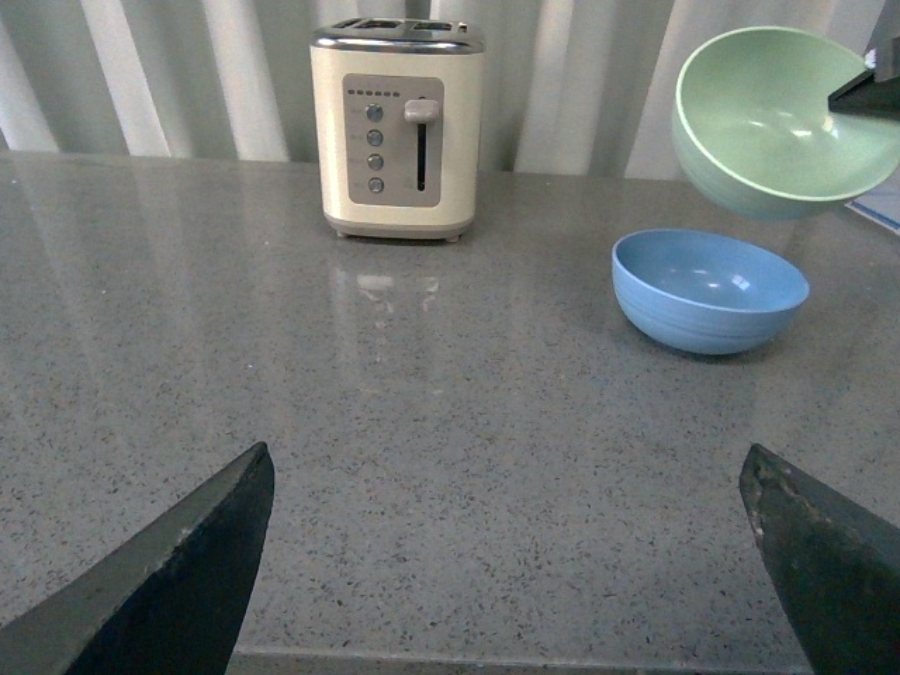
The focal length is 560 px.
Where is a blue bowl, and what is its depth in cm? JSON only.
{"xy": [720, 280], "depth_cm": 45.0}
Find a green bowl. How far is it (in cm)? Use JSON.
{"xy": [764, 148], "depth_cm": 40.1}
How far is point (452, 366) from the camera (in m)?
0.38
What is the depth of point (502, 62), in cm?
72.0
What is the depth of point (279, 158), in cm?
78.9
